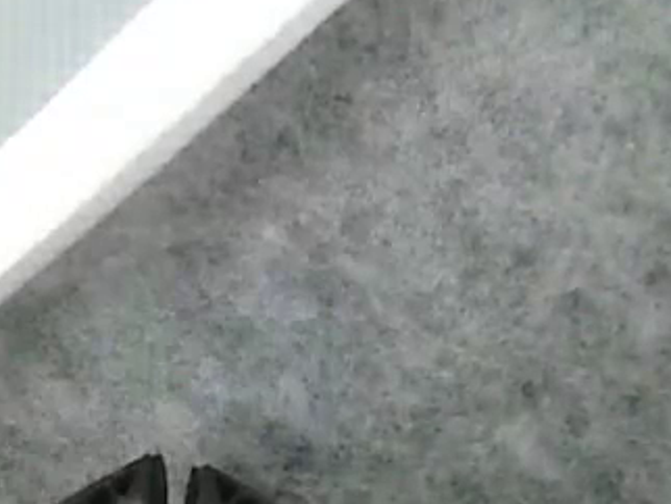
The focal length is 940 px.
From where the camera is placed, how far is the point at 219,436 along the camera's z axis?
156 mm

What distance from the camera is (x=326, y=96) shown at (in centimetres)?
16.8

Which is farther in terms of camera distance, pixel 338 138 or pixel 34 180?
pixel 338 138

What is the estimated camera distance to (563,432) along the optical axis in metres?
0.159

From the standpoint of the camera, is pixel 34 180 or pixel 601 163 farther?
pixel 601 163

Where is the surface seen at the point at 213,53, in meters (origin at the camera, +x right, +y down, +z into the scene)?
(-0.018, -0.029, 0.139)

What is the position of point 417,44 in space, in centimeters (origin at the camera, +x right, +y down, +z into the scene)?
(1.4, -3.6, 17.0)

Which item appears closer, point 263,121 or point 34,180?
point 34,180

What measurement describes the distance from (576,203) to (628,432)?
40 millimetres

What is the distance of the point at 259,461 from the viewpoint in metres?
0.156

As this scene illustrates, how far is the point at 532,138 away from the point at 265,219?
0.048 metres

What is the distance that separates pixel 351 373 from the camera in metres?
0.159

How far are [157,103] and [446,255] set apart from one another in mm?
57

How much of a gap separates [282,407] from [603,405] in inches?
2.11

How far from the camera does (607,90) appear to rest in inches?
6.72

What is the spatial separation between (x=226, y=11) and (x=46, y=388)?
0.227ft

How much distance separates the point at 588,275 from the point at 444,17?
0.051 m

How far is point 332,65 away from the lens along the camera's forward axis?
0.169 meters

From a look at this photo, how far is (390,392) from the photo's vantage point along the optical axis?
0.522 ft

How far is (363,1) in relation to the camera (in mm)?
171

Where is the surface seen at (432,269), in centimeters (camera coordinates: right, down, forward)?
(1.6, 0.3, 16.3)
